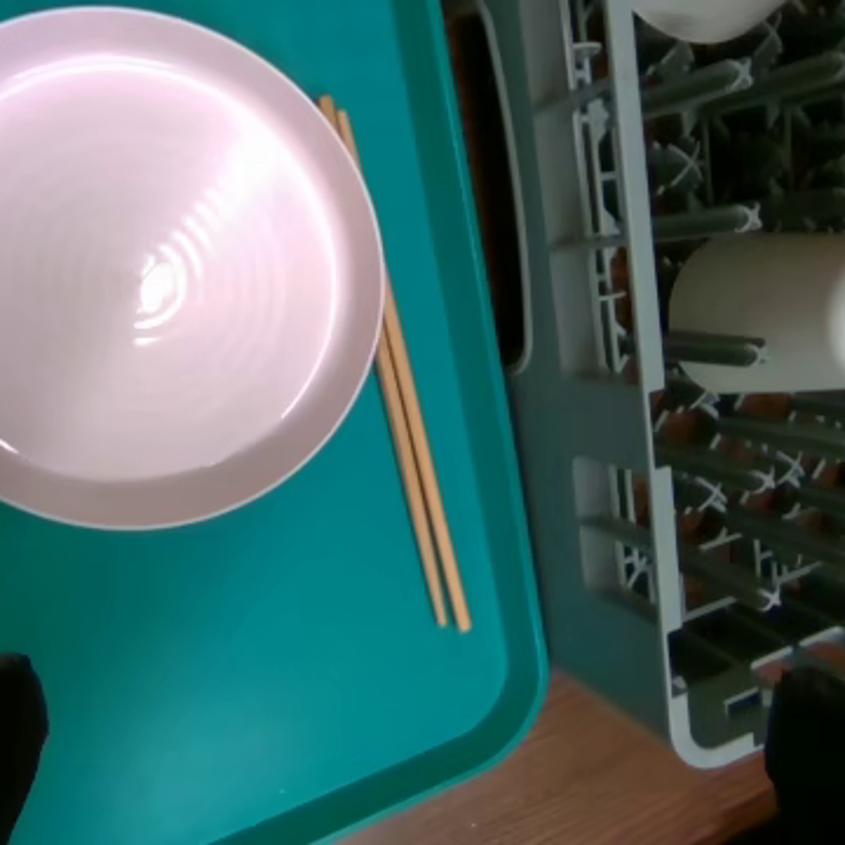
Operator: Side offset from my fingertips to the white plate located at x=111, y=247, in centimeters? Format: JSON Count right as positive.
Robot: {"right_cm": -11.2}
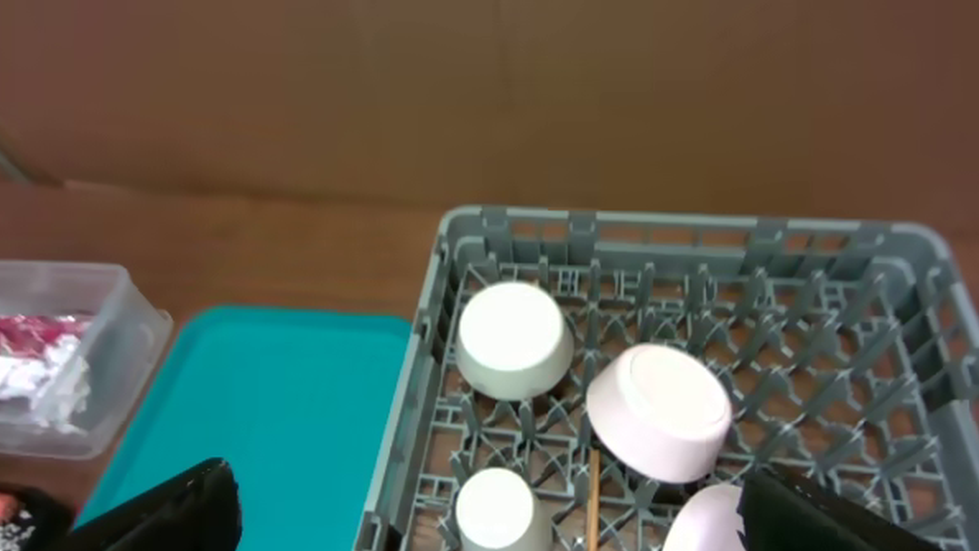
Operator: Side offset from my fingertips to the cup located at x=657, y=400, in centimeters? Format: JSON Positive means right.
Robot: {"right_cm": 12.7}
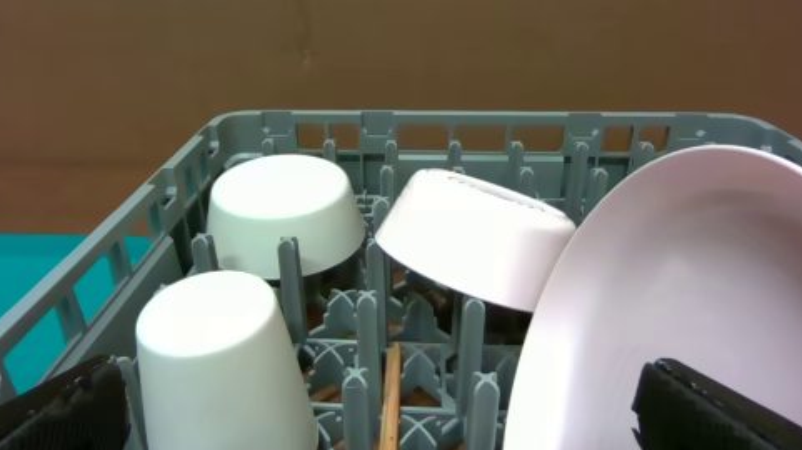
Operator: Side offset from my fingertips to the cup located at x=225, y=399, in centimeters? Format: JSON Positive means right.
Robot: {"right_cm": -6.1}
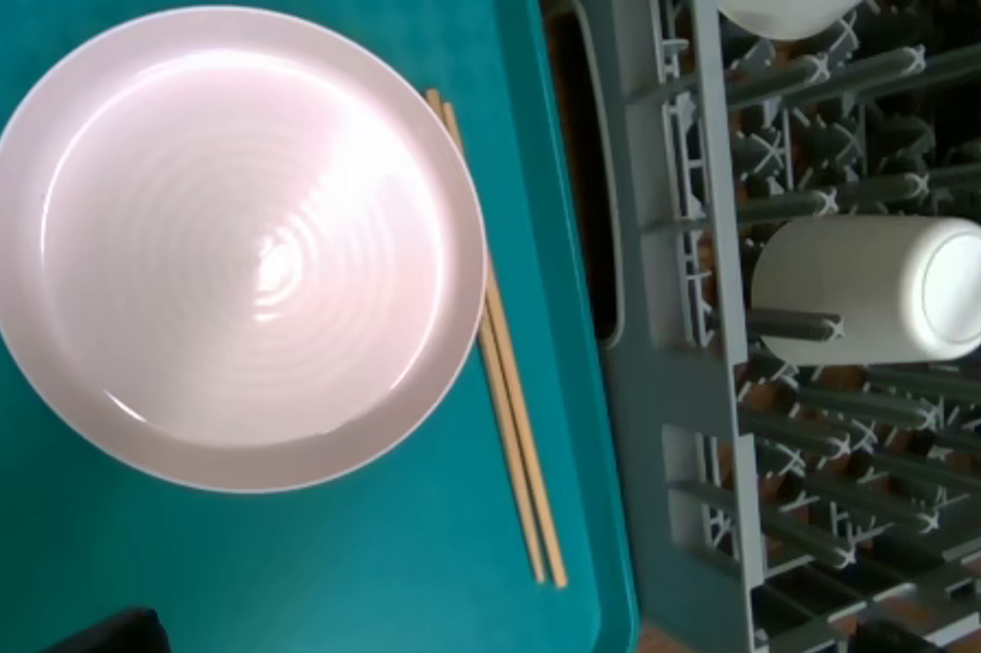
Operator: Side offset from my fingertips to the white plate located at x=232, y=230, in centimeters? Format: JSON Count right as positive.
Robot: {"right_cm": -11.2}
